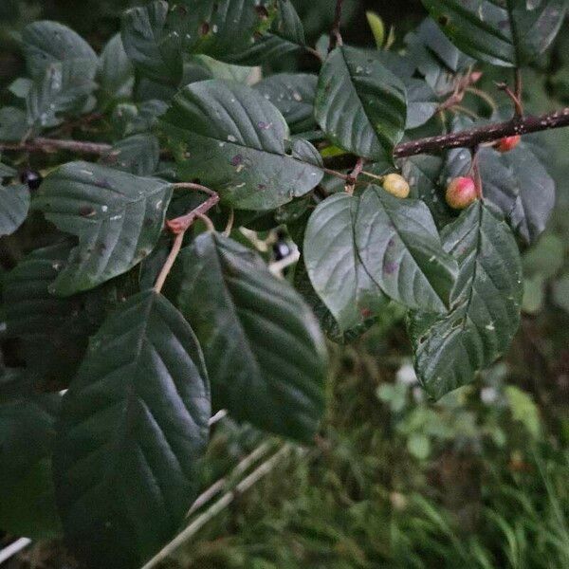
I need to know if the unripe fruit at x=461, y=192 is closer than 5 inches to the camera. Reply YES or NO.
NO
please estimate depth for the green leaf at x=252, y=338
The range from the camera to the green leaf at x=252, y=338 is 17.8 centimeters.
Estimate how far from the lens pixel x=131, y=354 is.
Pixel x=131, y=354 has a depth from the camera of 18.2 centimeters.
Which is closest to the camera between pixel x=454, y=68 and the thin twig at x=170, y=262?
Of pixel x=454, y=68 and the thin twig at x=170, y=262, nearest the camera position is the thin twig at x=170, y=262.
